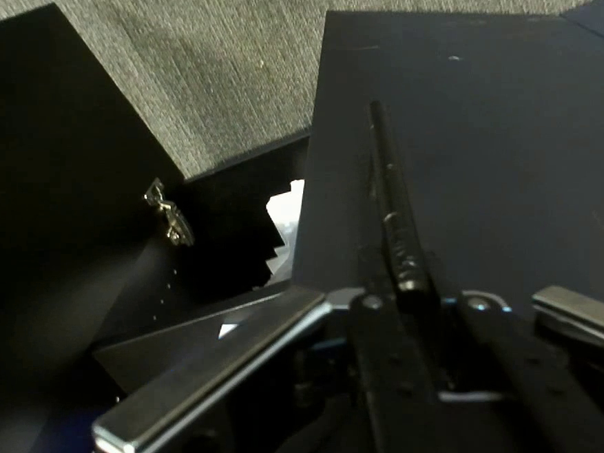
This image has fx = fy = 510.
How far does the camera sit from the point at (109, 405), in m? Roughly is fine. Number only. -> 0.54
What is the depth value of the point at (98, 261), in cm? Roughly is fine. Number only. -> 62
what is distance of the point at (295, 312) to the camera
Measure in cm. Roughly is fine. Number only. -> 12
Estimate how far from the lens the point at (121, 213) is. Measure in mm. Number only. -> 708
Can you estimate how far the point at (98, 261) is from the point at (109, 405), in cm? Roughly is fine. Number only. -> 18
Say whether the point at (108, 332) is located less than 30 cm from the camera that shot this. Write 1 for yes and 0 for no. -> 0
